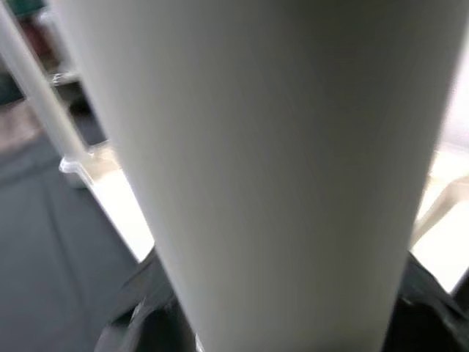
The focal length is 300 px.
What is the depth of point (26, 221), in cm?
44.8
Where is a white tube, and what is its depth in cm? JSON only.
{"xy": [20, 60], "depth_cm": 37.8}
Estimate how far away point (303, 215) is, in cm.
4.6
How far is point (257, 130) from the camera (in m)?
0.040
